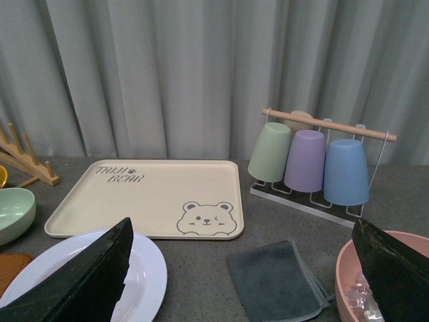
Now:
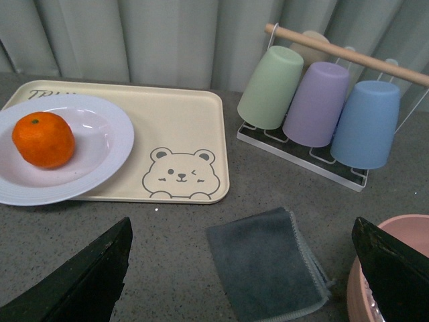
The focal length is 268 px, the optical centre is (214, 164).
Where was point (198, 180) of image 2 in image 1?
[220, 224]
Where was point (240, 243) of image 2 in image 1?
[252, 266]
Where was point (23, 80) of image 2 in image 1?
[92, 161]
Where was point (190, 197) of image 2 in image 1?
[213, 235]
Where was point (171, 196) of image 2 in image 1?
[198, 235]
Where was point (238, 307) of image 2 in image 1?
[251, 313]
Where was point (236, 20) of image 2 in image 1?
[244, 108]
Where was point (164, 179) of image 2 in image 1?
[193, 223]
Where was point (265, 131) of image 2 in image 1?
[272, 185]
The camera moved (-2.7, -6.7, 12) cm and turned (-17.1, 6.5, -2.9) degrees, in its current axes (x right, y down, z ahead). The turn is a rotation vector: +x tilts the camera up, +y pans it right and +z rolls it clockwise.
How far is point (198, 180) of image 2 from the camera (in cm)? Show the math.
Same point in image 1: (220, 224)
Lens distortion: small
Without the rotation = (220, 224) rotated by (17.1, -6.5, 2.9) degrees = (189, 142)
Shift in y = 142 − 180 = -38 px
Pixels from centre = 142 − 164 = -22 px
Depth = (focal length × move down − pixels from centre × move ahead) / shift = (268 × (-6.7) − (-22) × 12) / (-38) = (-1795.6 − (-264)) / (-38) = -1531.6 / (-38) = 40.3 cm
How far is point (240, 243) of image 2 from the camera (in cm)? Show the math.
Same point in image 1: (252, 266)
Lens distortion: small
Without the rotation = (252, 266) rotated by (17.1, -6.5, 2.9) degrees = (217, 182)
Shift in y = 182 − 243 = -61 px
Pixels from centre = 182 − 164 = 18 px
Depth = (focal length × move down − pixels from centre × move ahead) / shift = (268 × (-6.7) − 18 × 12) / (-61) = (-1795.6 − 216) / (-61) = -2011.6 / (-61) = 33.0 cm
